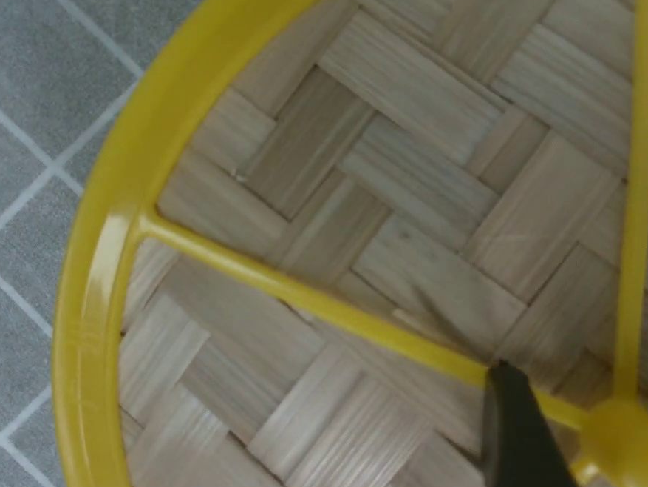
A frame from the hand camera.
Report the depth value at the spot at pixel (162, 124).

around 13.9 cm

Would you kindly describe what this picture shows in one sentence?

A close-up shows a round yellow frame with spokes meeting at a hub, with pale woven strips filling it, a grey surface with white lines at the left, and a dark gripper finger at the bottom.

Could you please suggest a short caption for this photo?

Yellow spoked ring with woven strips

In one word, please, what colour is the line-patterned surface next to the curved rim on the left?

Grey

